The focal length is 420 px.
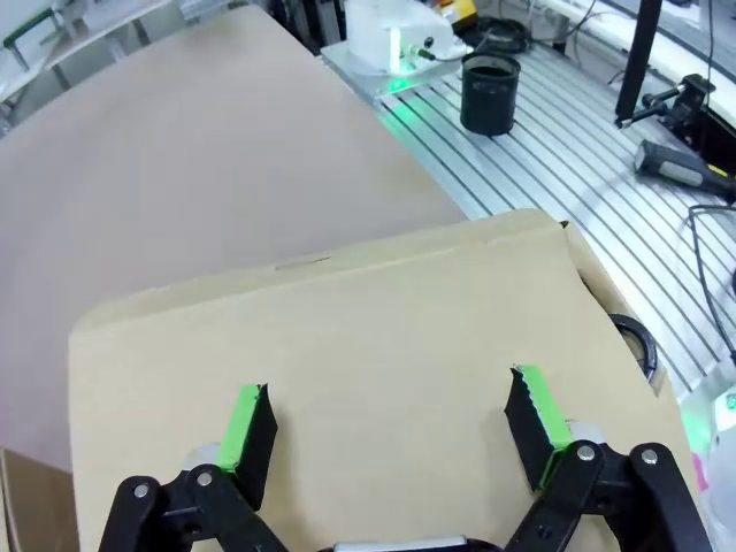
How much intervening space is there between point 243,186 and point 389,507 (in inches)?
11.56

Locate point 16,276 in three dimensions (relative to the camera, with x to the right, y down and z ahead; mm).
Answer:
(-366, -6, 325)

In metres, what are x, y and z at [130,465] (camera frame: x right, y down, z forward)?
(-0.093, 0.072, 0.134)

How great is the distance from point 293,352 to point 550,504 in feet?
0.363

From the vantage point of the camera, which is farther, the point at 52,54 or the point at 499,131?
the point at 52,54

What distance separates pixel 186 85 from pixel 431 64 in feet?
1.321

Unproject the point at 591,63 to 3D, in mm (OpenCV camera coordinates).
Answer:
(418, -407, 626)

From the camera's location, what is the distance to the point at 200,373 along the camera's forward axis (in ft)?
0.514

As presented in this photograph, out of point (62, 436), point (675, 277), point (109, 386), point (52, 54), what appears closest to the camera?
point (109, 386)

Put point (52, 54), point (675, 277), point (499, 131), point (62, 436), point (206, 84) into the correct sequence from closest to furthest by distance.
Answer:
1. point (62, 436)
2. point (675, 277)
3. point (206, 84)
4. point (499, 131)
5. point (52, 54)

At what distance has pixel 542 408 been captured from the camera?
110 mm

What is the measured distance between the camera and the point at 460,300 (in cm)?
16.6

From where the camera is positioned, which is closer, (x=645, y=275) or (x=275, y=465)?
(x=275, y=465)

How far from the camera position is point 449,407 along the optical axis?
5.44 inches

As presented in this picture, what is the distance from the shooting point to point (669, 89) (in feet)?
1.619

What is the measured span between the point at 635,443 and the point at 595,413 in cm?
1.9

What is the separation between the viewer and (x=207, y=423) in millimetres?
143

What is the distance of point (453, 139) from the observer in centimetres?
55.6

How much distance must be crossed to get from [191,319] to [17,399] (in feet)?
0.775

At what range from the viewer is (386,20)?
0.569 m

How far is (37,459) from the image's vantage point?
0.220 metres

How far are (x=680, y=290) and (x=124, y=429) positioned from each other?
523 millimetres
